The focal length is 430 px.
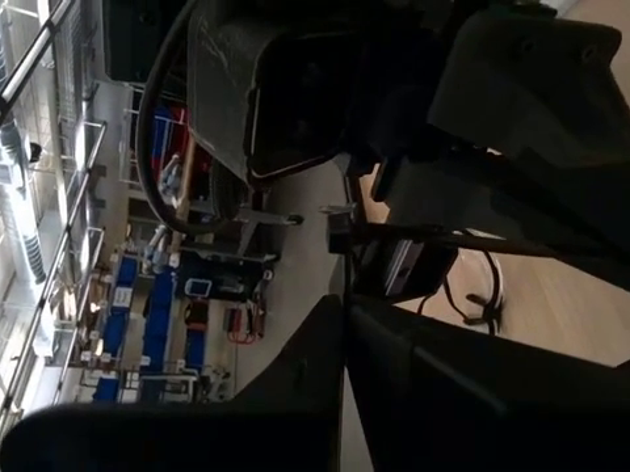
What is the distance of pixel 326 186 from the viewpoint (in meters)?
3.093

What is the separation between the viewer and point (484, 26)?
0.356ft

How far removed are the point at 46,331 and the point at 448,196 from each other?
5.558m

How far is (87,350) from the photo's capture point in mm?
4614

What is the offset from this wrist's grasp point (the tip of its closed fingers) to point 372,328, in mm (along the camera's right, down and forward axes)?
(2, -2, -26)

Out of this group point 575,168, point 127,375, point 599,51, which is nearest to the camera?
point 575,168

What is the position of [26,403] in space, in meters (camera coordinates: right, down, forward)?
(-3.120, 1.813, 4.499)

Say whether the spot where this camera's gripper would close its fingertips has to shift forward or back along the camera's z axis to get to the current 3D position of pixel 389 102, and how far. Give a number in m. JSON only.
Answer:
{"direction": "forward", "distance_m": 0.028}

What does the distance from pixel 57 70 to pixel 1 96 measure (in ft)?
4.553

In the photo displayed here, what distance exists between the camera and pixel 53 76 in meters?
4.078

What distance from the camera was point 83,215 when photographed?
180.29 inches

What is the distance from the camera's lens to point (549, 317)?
0.993 ft

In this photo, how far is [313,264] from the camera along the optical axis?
306.7cm

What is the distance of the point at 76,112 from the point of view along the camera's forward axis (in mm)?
4390

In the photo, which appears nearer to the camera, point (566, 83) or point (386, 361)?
point (386, 361)

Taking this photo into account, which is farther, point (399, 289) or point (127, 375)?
point (127, 375)

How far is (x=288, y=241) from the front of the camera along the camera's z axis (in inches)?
148.70

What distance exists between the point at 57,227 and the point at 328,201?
10.773 ft

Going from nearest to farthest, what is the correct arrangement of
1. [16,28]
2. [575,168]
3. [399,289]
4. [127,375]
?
[575,168] < [399,289] < [16,28] < [127,375]

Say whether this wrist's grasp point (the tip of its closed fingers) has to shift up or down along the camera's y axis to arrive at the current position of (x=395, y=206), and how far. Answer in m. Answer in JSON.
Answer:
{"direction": "up", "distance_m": 0.030}

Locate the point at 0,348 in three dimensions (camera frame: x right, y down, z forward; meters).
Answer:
(-3.363, 1.201, 4.446)

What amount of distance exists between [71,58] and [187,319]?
2893 millimetres

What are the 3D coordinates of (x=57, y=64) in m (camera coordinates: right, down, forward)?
(-2.528, -1.680, 4.109)

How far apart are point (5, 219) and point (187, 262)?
2.032 metres

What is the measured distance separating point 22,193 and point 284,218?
2.693 m

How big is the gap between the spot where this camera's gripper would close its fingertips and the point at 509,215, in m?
0.052

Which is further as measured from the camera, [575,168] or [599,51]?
[599,51]
